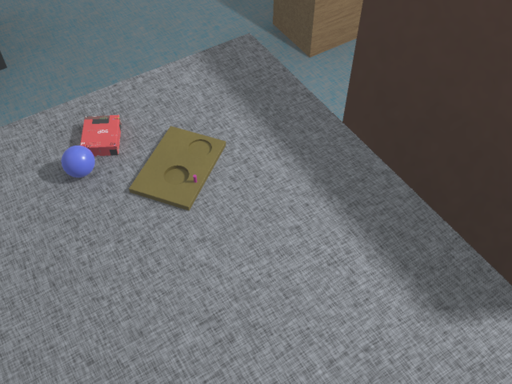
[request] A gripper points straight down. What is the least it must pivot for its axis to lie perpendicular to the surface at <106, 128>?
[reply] 0 degrees
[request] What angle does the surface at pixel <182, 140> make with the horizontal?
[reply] 0 degrees
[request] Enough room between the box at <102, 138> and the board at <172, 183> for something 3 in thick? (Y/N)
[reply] N
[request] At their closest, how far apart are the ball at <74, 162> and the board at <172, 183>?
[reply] 2 in
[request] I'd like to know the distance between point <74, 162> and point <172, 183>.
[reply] 5 in
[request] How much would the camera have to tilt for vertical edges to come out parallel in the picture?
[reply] 51 degrees
